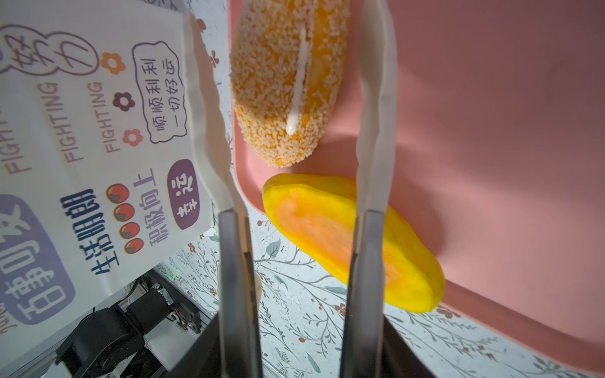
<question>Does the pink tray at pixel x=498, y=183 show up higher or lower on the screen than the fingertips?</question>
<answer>higher</answer>
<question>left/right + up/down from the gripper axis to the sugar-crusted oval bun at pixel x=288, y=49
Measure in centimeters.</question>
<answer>left 0.4, up 9.5</answer>
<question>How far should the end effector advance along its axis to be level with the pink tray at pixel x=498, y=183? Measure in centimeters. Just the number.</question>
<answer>3.6</answer>
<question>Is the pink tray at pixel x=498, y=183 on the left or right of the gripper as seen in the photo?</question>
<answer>right</answer>
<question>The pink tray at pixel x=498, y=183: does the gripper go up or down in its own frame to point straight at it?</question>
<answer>up</answer>
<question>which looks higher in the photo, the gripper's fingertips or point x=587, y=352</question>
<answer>the gripper's fingertips</answer>
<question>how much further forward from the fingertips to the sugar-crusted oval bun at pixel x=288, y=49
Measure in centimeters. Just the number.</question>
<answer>5.0</answer>
